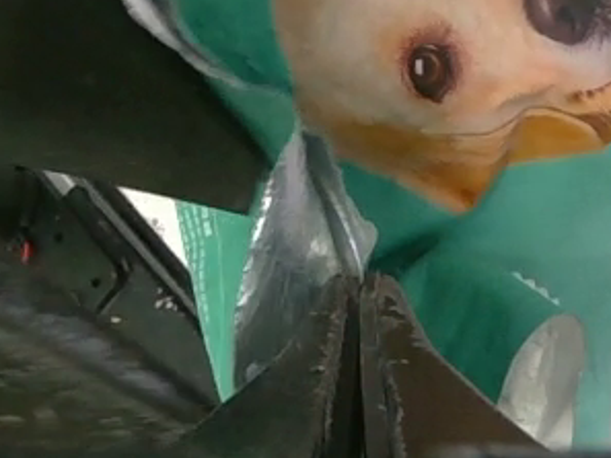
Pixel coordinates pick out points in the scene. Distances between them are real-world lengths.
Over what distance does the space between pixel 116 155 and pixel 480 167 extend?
84 millimetres

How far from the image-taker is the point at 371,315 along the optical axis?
12.0 cm

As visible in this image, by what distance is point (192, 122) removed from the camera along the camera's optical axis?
0.149 meters

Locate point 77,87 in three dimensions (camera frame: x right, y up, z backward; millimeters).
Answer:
(-37, 23, -146)

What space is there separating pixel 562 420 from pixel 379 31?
99 millimetres

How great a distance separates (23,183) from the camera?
21.58 inches

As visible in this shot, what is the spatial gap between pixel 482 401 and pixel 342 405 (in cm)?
1.5

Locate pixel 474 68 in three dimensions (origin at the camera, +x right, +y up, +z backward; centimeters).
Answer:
(3.6, 3.4, -18.5)

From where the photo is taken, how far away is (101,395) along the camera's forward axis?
10.5 centimetres

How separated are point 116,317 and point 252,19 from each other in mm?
377

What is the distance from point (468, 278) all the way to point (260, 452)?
0.127 metres

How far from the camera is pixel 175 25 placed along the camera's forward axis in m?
0.159

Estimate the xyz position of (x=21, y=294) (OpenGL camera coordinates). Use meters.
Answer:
(-0.030, -0.007, -0.098)

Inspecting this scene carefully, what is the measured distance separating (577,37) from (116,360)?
12.9 centimetres

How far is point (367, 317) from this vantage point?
0.120 m

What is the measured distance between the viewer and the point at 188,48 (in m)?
0.146

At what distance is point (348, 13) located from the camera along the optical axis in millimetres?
180

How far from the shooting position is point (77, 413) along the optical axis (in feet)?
0.350
